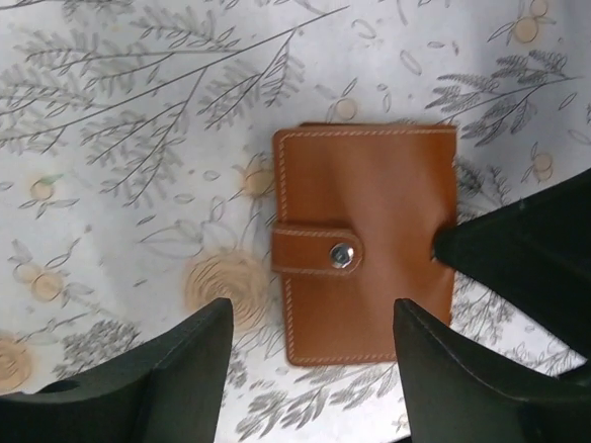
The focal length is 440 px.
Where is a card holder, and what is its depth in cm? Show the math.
Position in the image: (364, 176)
Endpoints: (361, 362), (365, 125)
Size in pixels = sqrt((365 - 361)**2 + (362 - 125)**2) = 237 px
Actual size ~ 10.3 cm
Distance = focal length * actual size / size in pixels = 440 * 10.3 / 237 = 19.1 cm
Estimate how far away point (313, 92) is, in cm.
18.6
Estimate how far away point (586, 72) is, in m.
0.201
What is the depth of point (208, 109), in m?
0.181
